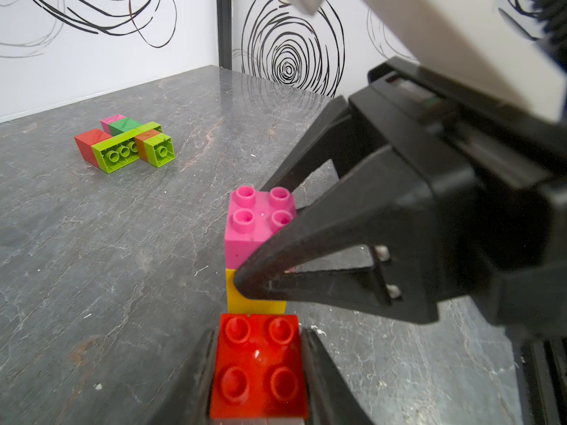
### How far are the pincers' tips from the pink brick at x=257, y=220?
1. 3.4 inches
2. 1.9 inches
2. 1.9 inches

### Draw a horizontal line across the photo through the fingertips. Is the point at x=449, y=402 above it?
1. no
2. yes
1. no

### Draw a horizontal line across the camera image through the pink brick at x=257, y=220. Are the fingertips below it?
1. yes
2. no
1. yes

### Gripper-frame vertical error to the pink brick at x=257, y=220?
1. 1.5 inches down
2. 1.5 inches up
2. 1.5 inches up

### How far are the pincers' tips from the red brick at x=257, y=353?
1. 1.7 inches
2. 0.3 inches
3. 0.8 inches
2. 0.3 inches

